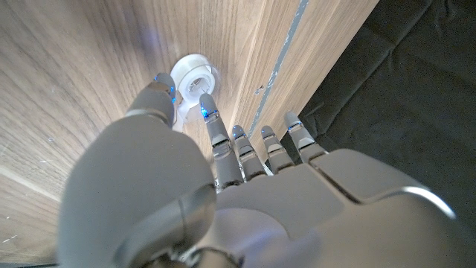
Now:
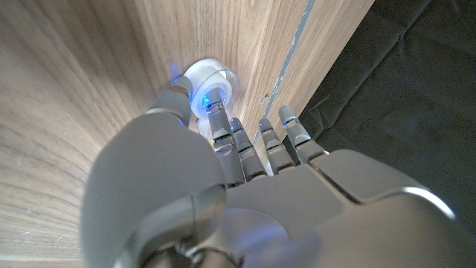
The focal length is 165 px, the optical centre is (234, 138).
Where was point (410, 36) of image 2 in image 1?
[398, 52]
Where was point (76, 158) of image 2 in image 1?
[93, 100]
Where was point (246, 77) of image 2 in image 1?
[242, 63]
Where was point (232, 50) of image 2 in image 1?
[230, 34]
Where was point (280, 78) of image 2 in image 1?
[275, 73]
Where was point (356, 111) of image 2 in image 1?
[348, 119]
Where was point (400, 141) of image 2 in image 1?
[386, 150]
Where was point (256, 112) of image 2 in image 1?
[251, 102]
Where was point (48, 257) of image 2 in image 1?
[53, 196]
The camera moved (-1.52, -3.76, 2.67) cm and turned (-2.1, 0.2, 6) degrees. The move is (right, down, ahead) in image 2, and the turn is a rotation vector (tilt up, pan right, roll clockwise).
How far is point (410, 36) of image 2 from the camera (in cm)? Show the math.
Same point in image 1: (398, 52)
Lens distortion: small, but non-square pixels can throw off triangulation
Depth by eye ≈ 34.2 cm
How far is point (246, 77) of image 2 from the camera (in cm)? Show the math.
Same point in image 1: (242, 63)
Lens distortion: small, but non-square pixels can throw off triangulation
Depth by eye ≈ 20.8 cm
